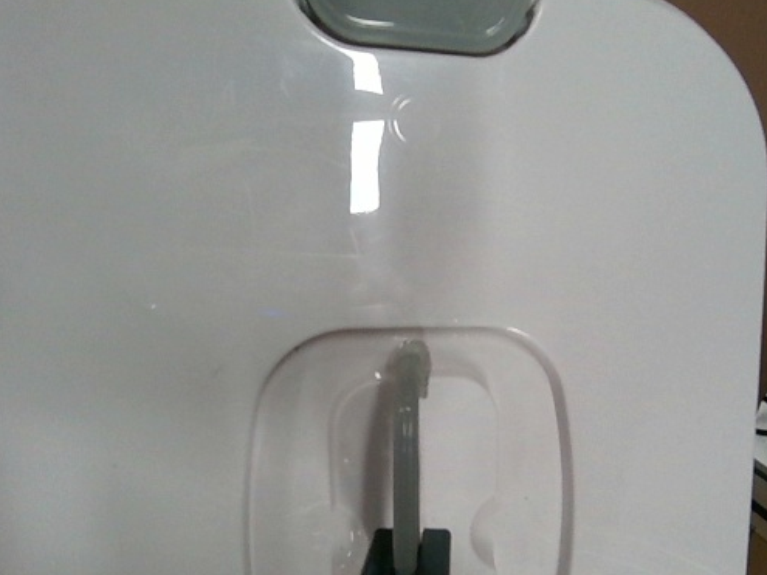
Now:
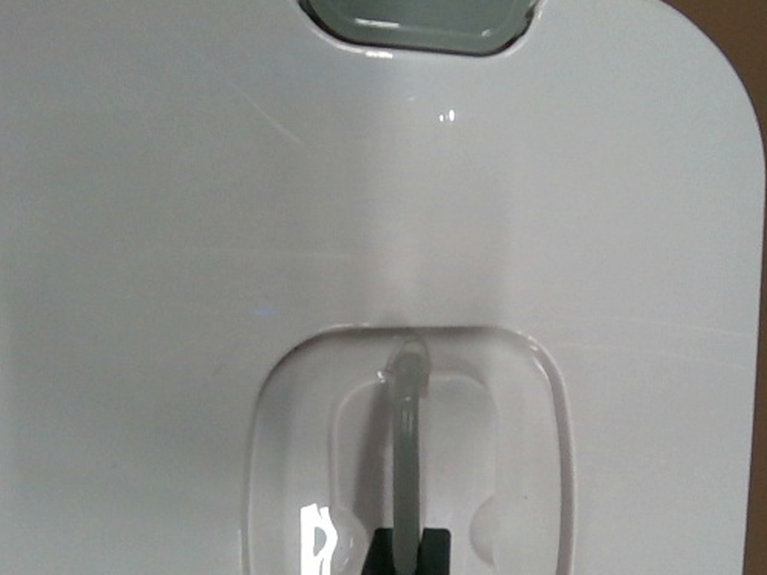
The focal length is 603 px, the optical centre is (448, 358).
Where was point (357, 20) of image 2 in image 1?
moved
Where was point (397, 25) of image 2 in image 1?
moved
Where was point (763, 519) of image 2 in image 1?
hidden
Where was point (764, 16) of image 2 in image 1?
hidden
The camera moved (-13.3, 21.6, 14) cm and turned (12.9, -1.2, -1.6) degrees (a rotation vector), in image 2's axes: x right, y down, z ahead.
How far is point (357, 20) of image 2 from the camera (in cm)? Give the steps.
Same point in image 1: it moved, so can't triangulate
Depth by eye ≈ 16.8 cm
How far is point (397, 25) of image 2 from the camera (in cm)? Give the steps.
Same point in image 1: it moved, so can't triangulate
Depth by eye ≈ 17.1 cm
